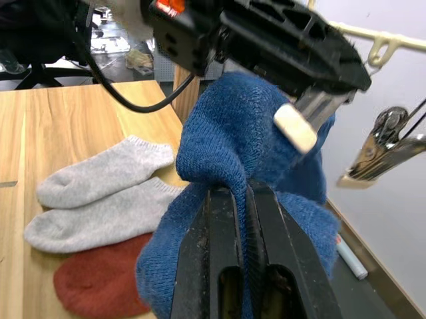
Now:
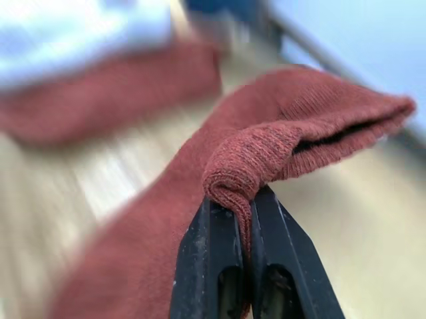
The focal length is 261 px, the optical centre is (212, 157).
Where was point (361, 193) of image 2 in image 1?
out of view
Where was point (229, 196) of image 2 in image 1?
moved
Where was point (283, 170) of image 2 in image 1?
on the gripper
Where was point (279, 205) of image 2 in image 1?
on the gripper
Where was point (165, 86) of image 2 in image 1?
hidden
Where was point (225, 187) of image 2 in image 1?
moved
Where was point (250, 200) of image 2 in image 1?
on the gripper
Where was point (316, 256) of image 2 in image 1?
on the gripper
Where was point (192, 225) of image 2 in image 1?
on the gripper
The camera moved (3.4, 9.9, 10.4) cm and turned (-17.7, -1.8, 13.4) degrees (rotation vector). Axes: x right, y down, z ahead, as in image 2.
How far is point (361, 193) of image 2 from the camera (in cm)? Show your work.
In image 1: out of view, so can't triangulate
Depth by eye: about 17.4 cm
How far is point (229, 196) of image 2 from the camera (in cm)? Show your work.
In image 1: it moved, so can't triangulate
Depth by eye: about 7.0 cm
